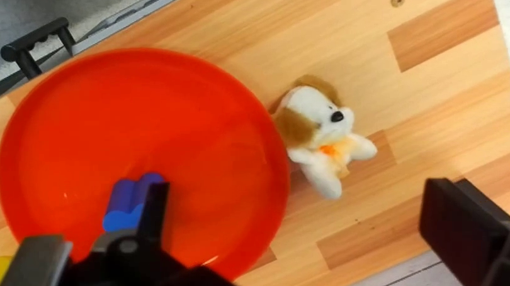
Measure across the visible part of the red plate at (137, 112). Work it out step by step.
Physical span ≈ 18.8 cm
Opposite edges: (1, 141), (288, 175)
Span in the image = √((288 − 1)² + (175 − 141)²) = 289 px
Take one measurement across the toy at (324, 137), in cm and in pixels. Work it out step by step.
Physical span ≈ 6.1 cm
Opposite edges: (287, 93), (347, 164)
Span in the image = √((347 − 287)² + (164 − 93)²) = 93 px
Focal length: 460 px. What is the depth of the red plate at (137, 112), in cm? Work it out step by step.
Distance from the camera = focal length × physical span ÷ span in the image = 460 × 18.8 ÷ 289 = 29.9 cm
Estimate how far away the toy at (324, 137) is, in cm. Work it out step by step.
Distance from the camera = focal length × physical span ÷ span in the image = 460 × 6.1 ÷ 93 = 30.2 cm
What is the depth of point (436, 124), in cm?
31.6
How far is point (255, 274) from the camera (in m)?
0.36
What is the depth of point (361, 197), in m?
0.34
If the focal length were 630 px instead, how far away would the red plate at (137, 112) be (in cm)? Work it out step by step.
Distance from the camera = focal length × physical span ÷ span in the image = 630 × 18.8 ÷ 289 = 41.0 cm
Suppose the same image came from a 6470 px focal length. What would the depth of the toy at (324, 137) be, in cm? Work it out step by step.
Distance from the camera = focal length × physical span ÷ span in the image = 6470 × 6.1 ÷ 93 = 424.4 cm
